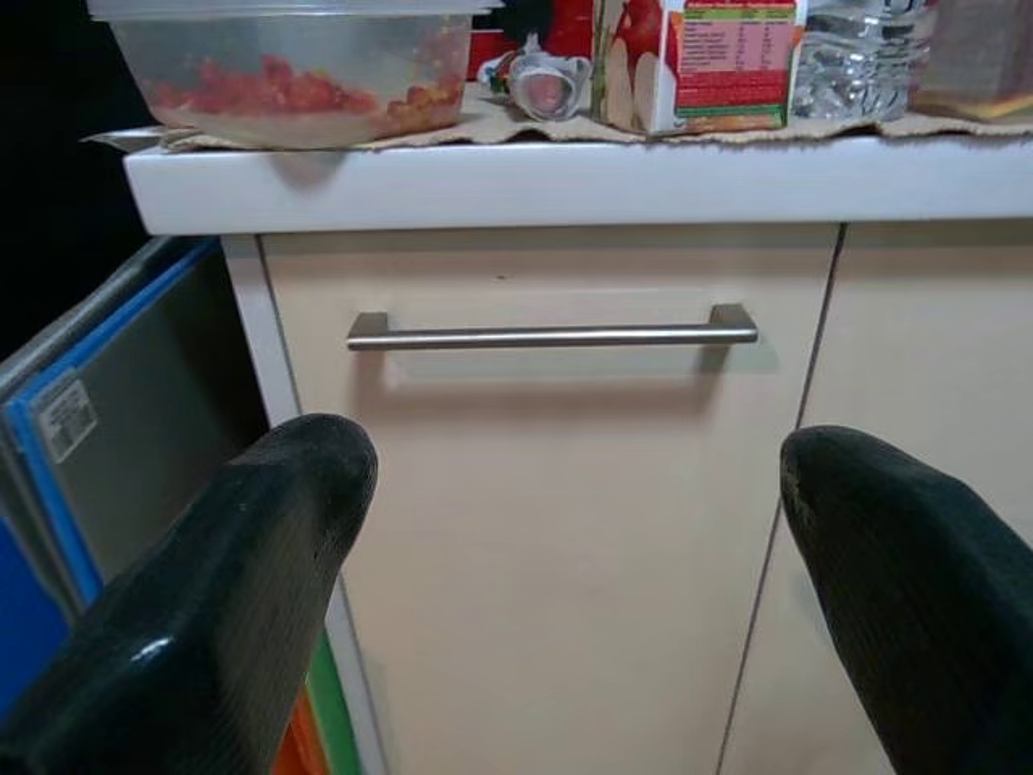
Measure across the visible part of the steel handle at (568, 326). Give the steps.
True size ≈ 20.1 cm
Endpoints: (349, 331), (754, 323)
Size in pixels = √((754 - 349)² + (331 - 323)²) = 405 px
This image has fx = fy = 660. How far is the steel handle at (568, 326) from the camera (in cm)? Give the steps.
Depth = focal length · true size / size in pixels = 660 · 20.1 / 405 = 32.8 cm
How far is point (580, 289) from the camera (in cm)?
33.3
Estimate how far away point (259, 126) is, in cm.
28.4
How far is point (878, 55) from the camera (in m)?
0.301
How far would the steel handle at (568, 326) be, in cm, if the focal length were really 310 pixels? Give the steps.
Depth = focal length · true size / size in pixels = 310 · 20.1 / 405 = 15.4 cm
